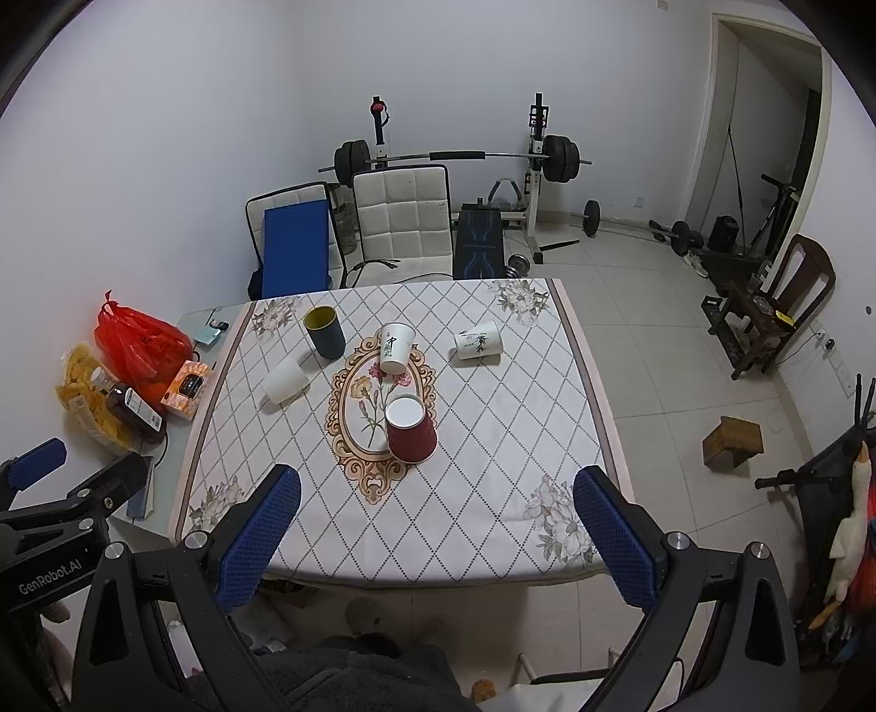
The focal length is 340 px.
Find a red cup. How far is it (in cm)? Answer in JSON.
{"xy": [411, 436], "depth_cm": 53.3}
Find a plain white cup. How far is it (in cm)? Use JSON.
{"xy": [287, 379], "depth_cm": 68.9}
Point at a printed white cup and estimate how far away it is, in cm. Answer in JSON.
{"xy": [397, 337], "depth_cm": 74.0}
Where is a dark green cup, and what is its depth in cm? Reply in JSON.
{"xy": [321, 322], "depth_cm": 70.4}
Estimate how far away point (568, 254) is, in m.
2.25
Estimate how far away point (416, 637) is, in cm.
89.3
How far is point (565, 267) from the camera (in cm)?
215.1
